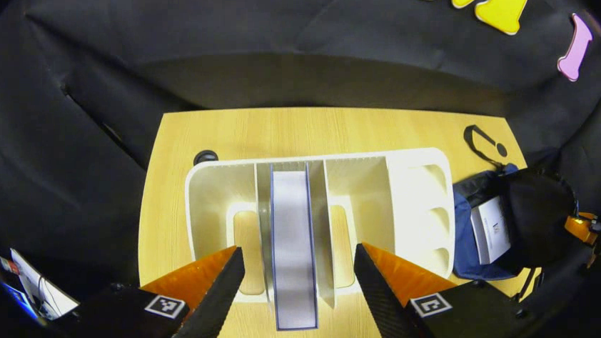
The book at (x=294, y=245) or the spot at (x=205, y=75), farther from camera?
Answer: In this photo, of the book at (x=294, y=245) and the spot at (x=205, y=75), the more distant one is the spot at (x=205, y=75).
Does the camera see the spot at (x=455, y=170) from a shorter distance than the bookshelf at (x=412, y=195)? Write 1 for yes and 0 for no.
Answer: 0
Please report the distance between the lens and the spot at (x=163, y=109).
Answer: The spot at (x=163, y=109) lies at roughly 44.7 centimetres from the camera.
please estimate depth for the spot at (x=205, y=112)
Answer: The range from the camera to the spot at (x=205, y=112) is 47.2 centimetres.
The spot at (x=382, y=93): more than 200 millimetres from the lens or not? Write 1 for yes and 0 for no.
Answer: 1
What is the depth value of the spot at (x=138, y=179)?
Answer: Measured from the camera, the spot at (x=138, y=179) is 63.2 centimetres away.
